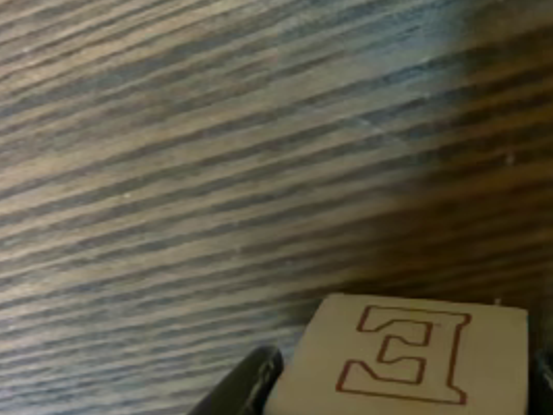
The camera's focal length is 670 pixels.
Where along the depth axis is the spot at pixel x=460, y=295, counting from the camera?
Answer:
101 mm
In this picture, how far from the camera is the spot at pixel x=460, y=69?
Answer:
89 mm
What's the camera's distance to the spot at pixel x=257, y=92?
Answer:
101 mm
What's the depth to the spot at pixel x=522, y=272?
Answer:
96 mm
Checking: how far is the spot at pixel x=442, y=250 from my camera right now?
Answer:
99 mm
